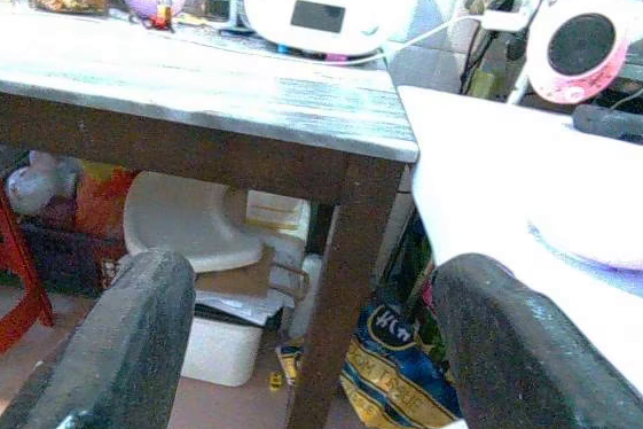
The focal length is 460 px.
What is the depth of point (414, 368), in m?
0.87
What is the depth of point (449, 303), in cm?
9.6
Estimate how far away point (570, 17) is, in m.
0.64
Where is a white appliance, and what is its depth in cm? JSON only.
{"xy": [334, 15], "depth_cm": 78.1}
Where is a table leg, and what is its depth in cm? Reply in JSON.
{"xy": [371, 181], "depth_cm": 49.9}
